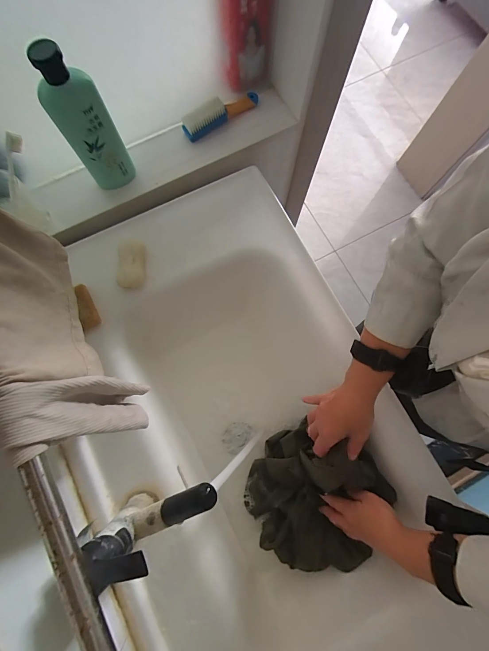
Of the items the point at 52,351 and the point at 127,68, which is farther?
the point at 127,68

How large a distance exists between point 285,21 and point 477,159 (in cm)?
46.6

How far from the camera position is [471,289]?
0.760 ft

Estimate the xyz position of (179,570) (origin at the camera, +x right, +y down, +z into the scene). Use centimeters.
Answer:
(-9.5, 35.8, 42.9)

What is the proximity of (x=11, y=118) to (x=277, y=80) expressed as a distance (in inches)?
18.25

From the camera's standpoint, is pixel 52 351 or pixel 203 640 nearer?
pixel 52 351

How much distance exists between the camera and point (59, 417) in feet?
0.807

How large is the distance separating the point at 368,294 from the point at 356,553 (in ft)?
3.568

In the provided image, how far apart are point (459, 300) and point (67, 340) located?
38.8 centimetres

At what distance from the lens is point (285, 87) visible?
58.2cm

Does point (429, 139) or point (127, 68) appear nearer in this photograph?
point (127, 68)

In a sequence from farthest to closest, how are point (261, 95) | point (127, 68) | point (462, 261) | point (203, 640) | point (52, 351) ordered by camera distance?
point (261, 95), point (127, 68), point (203, 640), point (52, 351), point (462, 261)

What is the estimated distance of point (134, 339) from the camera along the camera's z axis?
52.9 cm

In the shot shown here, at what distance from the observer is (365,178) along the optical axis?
4.960ft

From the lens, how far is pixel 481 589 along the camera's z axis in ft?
0.995

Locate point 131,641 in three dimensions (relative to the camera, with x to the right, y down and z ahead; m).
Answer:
(-0.144, 0.405, 0.377)

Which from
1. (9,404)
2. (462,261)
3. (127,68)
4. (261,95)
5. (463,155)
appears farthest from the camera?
(463,155)

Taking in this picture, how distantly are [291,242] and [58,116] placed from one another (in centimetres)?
38.4

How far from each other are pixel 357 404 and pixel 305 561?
1.014 feet

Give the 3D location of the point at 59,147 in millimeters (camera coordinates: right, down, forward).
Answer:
(-312, -300, 496)

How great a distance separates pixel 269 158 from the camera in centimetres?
61.5

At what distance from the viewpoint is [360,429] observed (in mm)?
410

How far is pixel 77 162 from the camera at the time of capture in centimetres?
52.4
